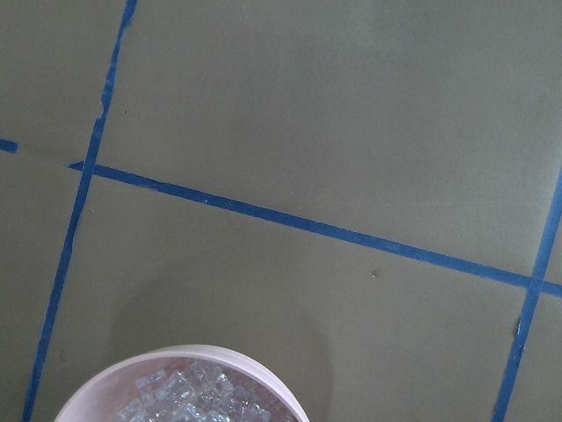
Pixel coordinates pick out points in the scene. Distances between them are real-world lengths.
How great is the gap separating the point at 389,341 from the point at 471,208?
0.435ft

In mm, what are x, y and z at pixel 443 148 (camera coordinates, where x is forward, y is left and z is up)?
(345, -137, 52)

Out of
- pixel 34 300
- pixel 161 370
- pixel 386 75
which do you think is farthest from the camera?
pixel 34 300

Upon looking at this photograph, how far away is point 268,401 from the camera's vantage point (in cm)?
31.4

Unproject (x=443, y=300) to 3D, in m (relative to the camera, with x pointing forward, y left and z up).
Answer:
(0.345, -0.137, -0.077)

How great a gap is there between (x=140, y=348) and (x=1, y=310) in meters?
0.139

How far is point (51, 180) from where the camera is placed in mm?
373

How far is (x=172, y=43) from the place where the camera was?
363mm

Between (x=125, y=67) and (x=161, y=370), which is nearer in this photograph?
(x=161, y=370)

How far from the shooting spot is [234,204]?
14.14 inches

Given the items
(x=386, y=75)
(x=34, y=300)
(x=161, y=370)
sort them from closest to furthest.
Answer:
1. (x=161, y=370)
2. (x=386, y=75)
3. (x=34, y=300)

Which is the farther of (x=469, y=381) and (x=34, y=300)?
(x=34, y=300)

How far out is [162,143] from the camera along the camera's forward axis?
1.195 feet

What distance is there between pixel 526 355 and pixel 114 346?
35.8 centimetres

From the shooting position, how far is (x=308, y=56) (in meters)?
0.354

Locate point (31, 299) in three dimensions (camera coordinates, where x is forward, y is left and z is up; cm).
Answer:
(37.5, 23.2, -8.3)

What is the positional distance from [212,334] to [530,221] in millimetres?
289

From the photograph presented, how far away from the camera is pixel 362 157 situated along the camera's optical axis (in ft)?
1.150

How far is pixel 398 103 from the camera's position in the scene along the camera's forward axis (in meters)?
0.348

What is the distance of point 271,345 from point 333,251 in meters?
0.099

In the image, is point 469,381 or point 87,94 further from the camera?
point 87,94

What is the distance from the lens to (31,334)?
0.375m

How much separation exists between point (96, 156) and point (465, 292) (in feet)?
1.136
